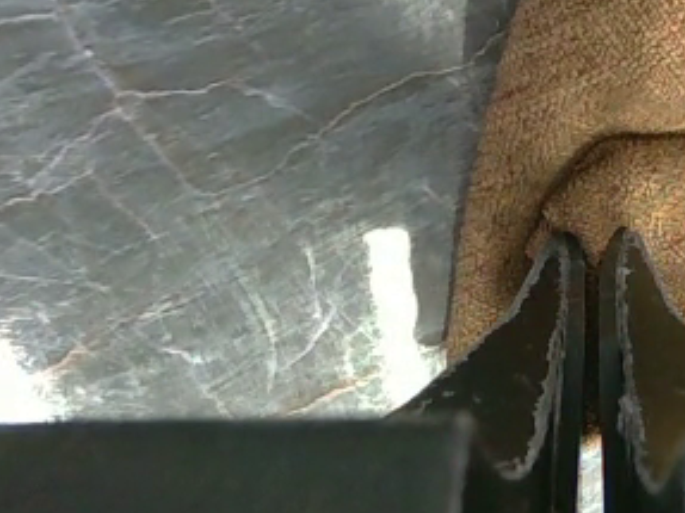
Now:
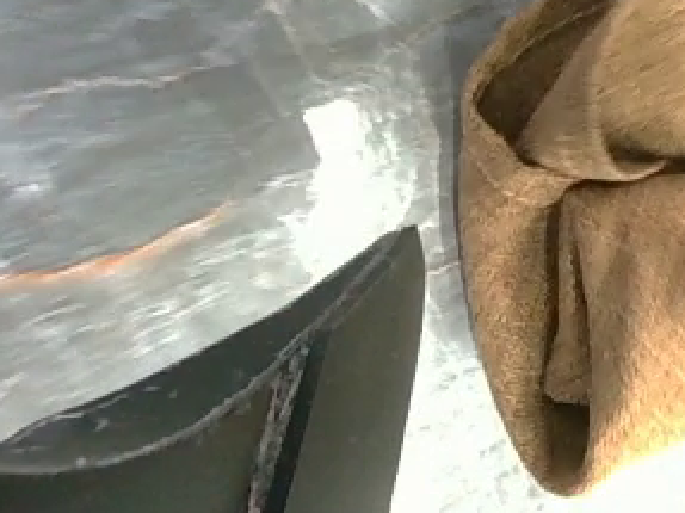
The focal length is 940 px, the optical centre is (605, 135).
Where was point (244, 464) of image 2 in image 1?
on the gripper
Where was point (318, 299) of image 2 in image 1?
on the gripper
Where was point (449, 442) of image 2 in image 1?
out of view
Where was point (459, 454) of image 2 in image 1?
out of view
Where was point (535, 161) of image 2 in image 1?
moved
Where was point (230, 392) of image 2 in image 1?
on the gripper
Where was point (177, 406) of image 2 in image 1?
on the gripper
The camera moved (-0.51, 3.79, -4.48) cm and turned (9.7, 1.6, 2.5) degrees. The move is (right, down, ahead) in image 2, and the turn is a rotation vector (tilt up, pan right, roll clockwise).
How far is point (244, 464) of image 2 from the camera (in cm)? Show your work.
In image 1: it moves with the camera, so can't triangulate
Depth by eye ≈ 7.3 cm
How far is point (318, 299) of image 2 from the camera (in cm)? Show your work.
In image 1: it moves with the camera, so can't triangulate
Depth by eye ≈ 11.2 cm
